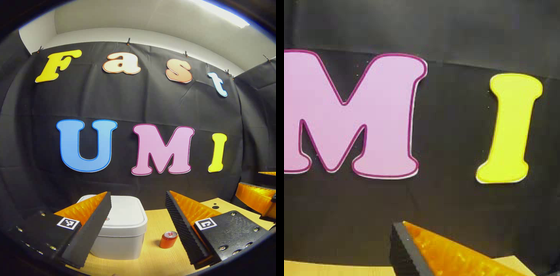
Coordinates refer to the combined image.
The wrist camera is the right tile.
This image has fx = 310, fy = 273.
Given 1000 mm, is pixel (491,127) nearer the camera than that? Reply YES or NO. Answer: YES
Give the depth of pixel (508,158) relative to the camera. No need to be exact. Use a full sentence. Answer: In this image, the depth of pixel (508,158) is roughly 763 mm.
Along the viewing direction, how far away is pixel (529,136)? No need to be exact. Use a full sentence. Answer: The depth of pixel (529,136) is 775 mm.
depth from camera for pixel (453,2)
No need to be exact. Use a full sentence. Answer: The camera is separated from pixel (453,2) by 675 mm.
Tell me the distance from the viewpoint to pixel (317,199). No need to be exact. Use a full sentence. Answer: The z-distance from the camera to pixel (317,199) is 651 mm.
